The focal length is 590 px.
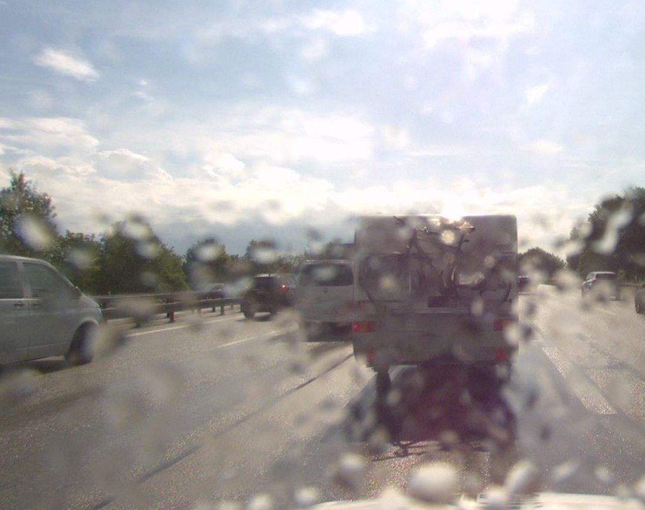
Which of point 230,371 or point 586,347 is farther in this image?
point 586,347

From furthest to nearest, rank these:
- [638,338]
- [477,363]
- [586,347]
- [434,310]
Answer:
[638,338] > [586,347] > [477,363] > [434,310]

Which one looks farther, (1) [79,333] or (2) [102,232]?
(2) [102,232]

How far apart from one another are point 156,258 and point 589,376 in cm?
6547

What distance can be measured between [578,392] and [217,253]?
7925 cm

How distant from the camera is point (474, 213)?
7688 millimetres

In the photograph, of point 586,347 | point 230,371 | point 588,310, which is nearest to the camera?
point 230,371

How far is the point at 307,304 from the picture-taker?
1595cm

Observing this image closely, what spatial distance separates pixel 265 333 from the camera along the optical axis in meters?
17.0

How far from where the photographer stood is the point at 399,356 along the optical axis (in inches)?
297

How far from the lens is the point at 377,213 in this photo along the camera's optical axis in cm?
920

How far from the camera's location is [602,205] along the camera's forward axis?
63.5m

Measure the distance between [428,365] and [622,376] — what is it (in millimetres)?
2891

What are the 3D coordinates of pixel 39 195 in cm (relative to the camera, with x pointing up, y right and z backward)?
(472, -2184, -5674)

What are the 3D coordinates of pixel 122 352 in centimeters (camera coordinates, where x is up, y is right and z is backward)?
(-199, -381, -1353)

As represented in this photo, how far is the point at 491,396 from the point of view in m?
7.23

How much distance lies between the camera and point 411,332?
7.40 m

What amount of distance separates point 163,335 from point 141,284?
177 feet

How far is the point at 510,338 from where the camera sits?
279 inches

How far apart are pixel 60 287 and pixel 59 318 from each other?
0.53 m

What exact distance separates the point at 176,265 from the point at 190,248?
2.80 m

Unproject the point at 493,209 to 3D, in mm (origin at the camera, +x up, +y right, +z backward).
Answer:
(594, 2262, -7476)
